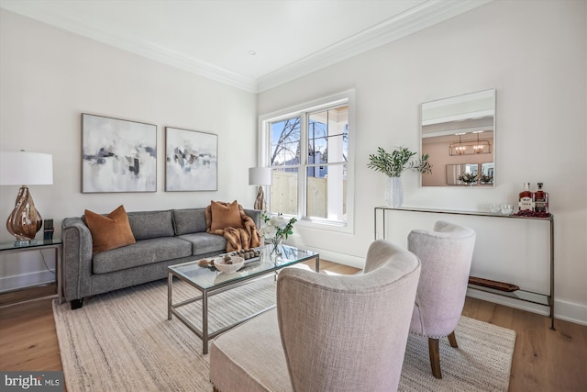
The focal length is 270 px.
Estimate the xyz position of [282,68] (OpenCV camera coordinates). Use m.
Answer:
(-0.17, -2.02, 4.25)

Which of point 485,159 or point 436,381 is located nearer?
point 436,381

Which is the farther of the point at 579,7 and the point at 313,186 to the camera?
the point at 313,186

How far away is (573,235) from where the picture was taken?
2199mm

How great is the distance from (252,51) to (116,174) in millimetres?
2448

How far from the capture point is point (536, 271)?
92.4 inches

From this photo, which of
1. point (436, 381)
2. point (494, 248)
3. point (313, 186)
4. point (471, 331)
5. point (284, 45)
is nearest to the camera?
point (436, 381)

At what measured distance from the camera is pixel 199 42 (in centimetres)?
353

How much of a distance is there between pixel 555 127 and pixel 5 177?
15.2 feet

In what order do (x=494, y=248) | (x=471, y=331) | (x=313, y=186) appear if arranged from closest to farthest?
(x=471, y=331) < (x=494, y=248) < (x=313, y=186)

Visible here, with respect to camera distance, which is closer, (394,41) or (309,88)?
(394,41)

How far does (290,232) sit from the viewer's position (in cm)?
262

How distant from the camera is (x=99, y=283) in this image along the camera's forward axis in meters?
2.46

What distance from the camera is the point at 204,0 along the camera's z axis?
274cm

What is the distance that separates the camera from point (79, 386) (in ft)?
4.74

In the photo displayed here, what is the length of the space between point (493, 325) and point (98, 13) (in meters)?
4.90

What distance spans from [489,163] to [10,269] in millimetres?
4930

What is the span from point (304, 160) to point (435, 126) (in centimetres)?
198

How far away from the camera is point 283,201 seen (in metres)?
4.82

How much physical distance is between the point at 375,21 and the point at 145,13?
8.46 ft

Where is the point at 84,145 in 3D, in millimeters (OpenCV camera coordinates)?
(-2454, -593, 3152)

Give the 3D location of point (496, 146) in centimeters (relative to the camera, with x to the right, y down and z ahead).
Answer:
(191, -46, 251)

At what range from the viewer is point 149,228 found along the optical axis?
10.8 ft
